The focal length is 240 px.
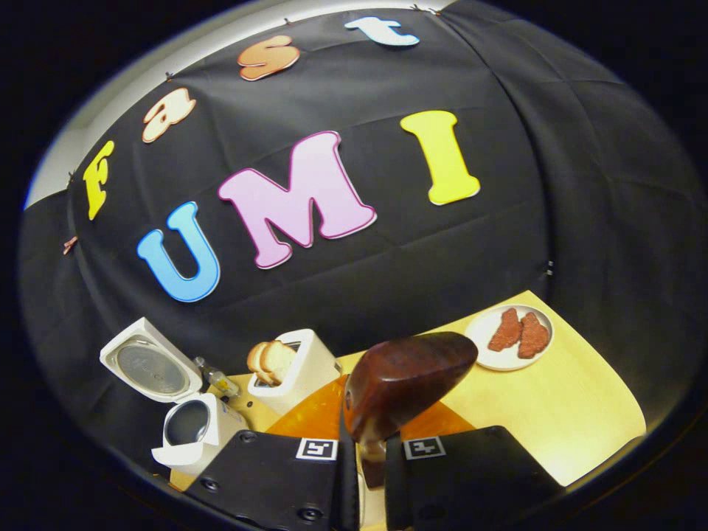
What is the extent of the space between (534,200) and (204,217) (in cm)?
101.6

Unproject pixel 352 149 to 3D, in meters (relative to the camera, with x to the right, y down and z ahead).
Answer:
(-0.008, -0.333, 0.535)

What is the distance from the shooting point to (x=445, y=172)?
1.835 ft

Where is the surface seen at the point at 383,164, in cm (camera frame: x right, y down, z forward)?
(7.3, -29.1, 55.1)

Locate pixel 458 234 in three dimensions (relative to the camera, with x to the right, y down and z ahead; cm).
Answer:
(29.2, -10.2, 61.6)

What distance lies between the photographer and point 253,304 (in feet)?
2.159

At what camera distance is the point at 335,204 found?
0.581 metres

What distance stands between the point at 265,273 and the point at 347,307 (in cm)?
26.0

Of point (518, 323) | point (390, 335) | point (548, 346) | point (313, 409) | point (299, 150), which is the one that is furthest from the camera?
point (390, 335)

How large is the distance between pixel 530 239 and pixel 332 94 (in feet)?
2.587

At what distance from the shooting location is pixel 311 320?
683 mm

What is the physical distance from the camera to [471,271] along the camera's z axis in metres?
0.655

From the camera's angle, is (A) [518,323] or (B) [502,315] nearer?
(A) [518,323]

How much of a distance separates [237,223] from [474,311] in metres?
0.788

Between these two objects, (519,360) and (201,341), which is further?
(201,341)

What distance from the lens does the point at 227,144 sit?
1.649 ft

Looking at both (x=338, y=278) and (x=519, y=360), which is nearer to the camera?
(x=519, y=360)

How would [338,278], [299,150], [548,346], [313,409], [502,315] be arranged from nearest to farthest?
1. [313,409]
2. [548,346]
3. [502,315]
4. [299,150]
5. [338,278]

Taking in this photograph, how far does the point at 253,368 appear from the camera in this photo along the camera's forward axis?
0.401m

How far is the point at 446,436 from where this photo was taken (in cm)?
5.9

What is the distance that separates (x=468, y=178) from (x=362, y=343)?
0.646 m

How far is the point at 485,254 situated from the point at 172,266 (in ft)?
3.230

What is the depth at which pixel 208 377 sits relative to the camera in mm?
525
